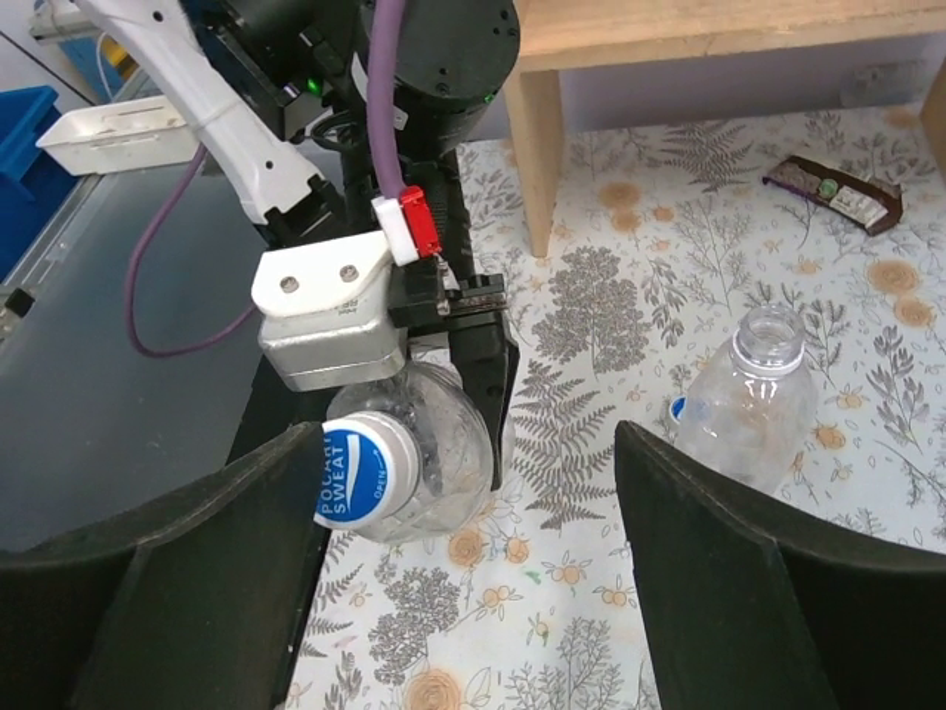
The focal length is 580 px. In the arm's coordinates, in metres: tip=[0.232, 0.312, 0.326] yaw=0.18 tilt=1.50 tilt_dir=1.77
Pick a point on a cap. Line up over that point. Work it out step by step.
Cap: at (373, 459)
Going straight down, the gripper lands at: (560, 652)
Gap right in the image ≈ -0.024 m
Gap up in the image ≈ -0.005 m (measured in the arm's xy plane; from this camera angle, the point appears above the landing spot)
Image right, in the arm's axes = (cos(yaw), sin(yaw)) = (cos(0.18), sin(0.18)) = (0.984, 0.179)
Image up, in the arm's axes = (-sin(yaw), cos(yaw)) = (-0.179, 0.984)
Move = gap right × image right + gap up × image up = -0.024 × (0.984, 0.179) + (-0.005) × (-0.179, 0.984) = (-0.023, -0.009) m
Target = tip + move = (0.232, 0.312) + (-0.023, -0.009) = (0.209, 0.303) m
Distance to move = √((-0.023)² + (-0.009)²) = 0.025 m
Already lined up (within 0.02 m)? 0.025 ≥ 0.02, so no
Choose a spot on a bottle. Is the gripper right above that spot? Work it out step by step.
Bottle: at (747, 417)
Going straight down, the gripper lands at: (560, 652)
Gap right in the image ≈ 0.111 m
Gap up in the image ≈ 0.075 m
Image right, in the arm's axes = (cos(yaw), sin(yaw)) = (cos(0.18), sin(0.18)) = (0.984, 0.179)
Image up, in the arm's axes = (-sin(yaw), cos(yaw)) = (-0.179, 0.984)
Move = gap right × image right + gap up × image up = 0.111 × (0.984, 0.179) + 0.075 × (-0.179, 0.984) = (0.096, 0.094) m
Target = tip + move = (0.232, 0.312) + (0.096, 0.094) = (0.328, 0.406) m
Distance to move = √(0.096² + 0.094²) = 0.134 m
Lined up (within 0.02 m)? 0.134 ≥ 0.02, so no
